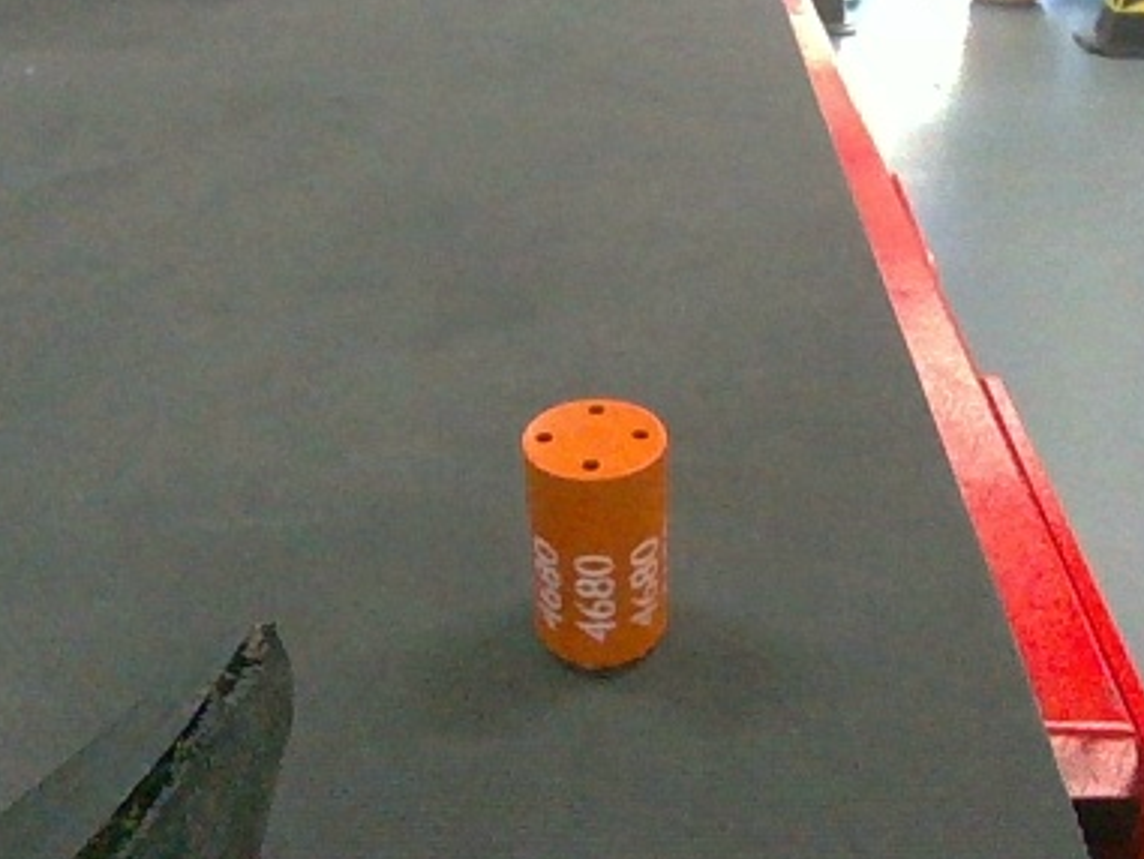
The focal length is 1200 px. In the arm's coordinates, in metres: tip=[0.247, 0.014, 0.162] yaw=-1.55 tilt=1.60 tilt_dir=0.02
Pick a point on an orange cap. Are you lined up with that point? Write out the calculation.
Orange cap: pixel (596, 539)
Where the gripper would land if lowered vertically: below the image
Error right in the image ≈ -0.033 m
Error up in the image ≈ 0.219 m
Image right, in the arm's axes = (cos(yaw), sin(yaw)) = (cos(-1.55), sin(-1.55)) = (0.021, -1.000)
Image up, in the arm's axes = (-sin(yaw), cos(yaw)) = (1.000, 0.021)
Move = error right · image right + error up · image up = -0.033 · (0.021, -1.000) + 0.219 · (1.000, 0.021) = (0.218, 0.038) m
New position = tip + move = (0.247, 0.014) + (0.218, 0.038) = (0.465, 0.052) m
Length of the move = √(0.218² + 0.038²) = 0.221 m
Lined up (within 0.02 m)? 0.221 ≥ 0.02, so no
